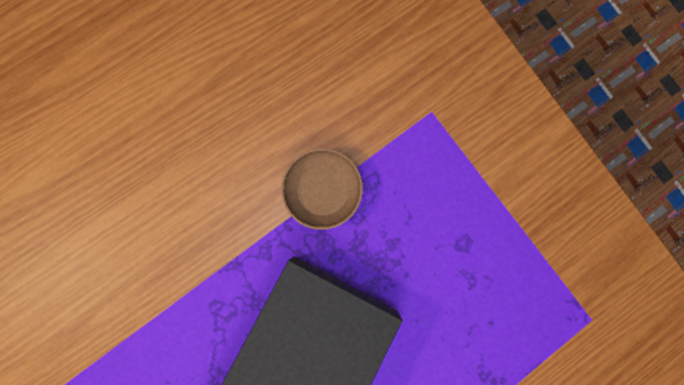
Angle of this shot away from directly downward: 3 deg
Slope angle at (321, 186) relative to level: 0 deg
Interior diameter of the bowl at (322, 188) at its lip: 9 cm
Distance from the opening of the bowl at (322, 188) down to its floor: 2 cm
